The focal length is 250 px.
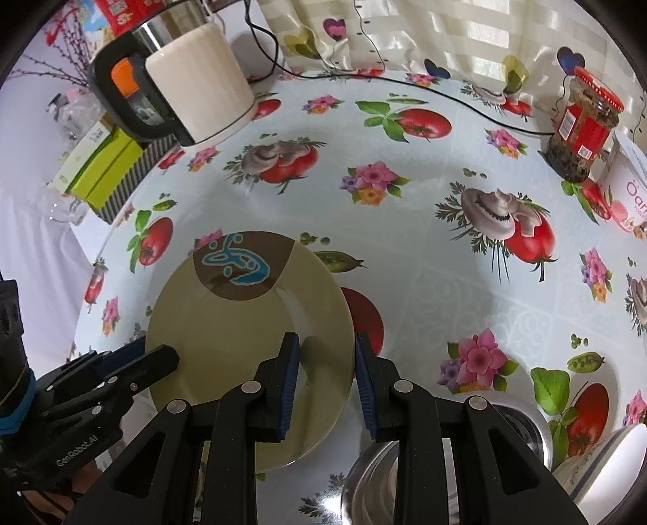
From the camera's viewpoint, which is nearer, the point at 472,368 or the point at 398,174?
the point at 472,368

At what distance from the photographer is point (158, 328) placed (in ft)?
0.489

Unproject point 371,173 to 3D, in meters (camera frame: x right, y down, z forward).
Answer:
(0.045, -0.095, 0.214)

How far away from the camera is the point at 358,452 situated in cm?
13.3

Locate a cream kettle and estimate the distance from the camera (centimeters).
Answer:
(194, 85), 21.6 centimeters

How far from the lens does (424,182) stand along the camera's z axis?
198mm

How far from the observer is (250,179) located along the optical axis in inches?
9.75

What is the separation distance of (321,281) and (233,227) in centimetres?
13.7

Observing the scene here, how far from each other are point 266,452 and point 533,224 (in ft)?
0.863

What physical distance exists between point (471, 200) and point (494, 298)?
0.088 m

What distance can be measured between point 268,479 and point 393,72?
52.4cm

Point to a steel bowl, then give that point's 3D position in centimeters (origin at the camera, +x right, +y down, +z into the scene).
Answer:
(380,484), at (3.5, 12.7, 10.7)

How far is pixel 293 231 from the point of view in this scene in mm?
207

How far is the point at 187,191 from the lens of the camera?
272 mm

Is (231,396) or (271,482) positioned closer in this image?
(231,396)

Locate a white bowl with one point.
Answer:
[602, 456]

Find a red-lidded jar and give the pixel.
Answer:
(582, 129)

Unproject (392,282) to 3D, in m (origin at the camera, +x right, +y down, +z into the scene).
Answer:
(0.049, 0.006, 0.172)

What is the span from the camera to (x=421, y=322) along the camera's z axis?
0.514 feet

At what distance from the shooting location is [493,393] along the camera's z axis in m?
0.125

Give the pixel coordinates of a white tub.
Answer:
(626,190)

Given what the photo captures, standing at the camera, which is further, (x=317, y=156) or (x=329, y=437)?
(x=317, y=156)

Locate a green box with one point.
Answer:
(101, 169)
